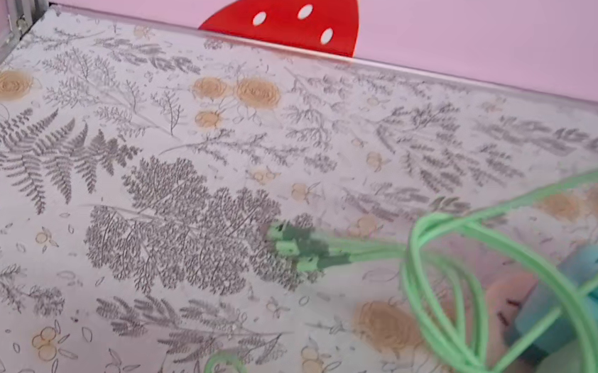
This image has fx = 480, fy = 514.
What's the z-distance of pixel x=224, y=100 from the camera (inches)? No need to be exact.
~15 in.

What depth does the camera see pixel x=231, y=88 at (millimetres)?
~401 mm.

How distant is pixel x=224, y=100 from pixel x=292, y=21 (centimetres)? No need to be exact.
~13 cm.

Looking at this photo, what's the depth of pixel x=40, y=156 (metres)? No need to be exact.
~0.31 m.

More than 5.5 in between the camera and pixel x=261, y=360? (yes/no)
Yes.

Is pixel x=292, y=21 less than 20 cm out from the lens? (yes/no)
No.

